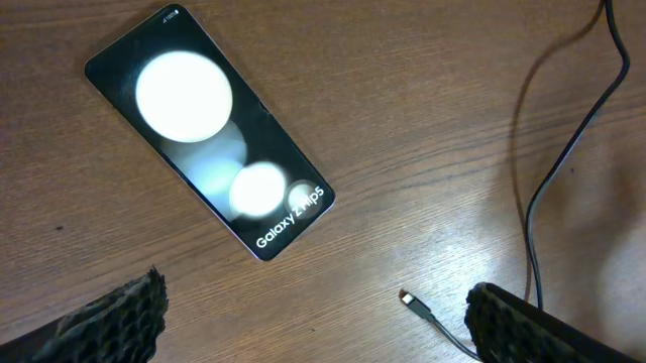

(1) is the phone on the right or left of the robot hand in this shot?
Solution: left
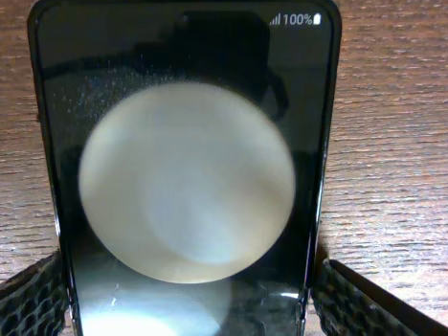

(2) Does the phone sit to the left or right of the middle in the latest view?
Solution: left
